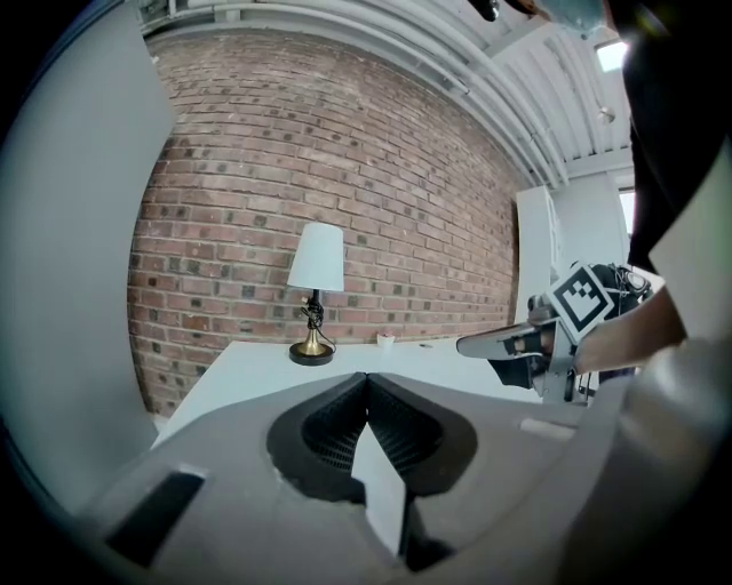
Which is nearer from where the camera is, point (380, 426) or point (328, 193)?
point (380, 426)

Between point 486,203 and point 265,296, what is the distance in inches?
55.62

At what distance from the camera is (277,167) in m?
0.497

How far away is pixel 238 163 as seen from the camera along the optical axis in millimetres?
439

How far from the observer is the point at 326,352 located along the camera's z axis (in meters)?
0.482

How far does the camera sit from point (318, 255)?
42.5 centimetres

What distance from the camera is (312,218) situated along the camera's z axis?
565 millimetres

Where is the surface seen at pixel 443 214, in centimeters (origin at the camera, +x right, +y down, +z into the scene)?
(40.3, -40.0, 81.2)

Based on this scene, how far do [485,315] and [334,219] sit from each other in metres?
1.117

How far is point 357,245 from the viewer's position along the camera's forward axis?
63.8 cm

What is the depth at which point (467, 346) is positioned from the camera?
0.648ft

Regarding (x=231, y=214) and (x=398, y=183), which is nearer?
(x=231, y=214)

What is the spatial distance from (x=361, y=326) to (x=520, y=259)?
4.732ft

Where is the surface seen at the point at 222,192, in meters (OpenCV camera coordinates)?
(-0.479, -0.330, 0.433)

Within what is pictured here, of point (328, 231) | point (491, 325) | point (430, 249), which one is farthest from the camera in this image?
point (491, 325)

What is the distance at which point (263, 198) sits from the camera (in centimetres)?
49.2

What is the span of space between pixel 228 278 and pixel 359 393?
1.918 ft

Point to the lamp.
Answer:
(315, 291)
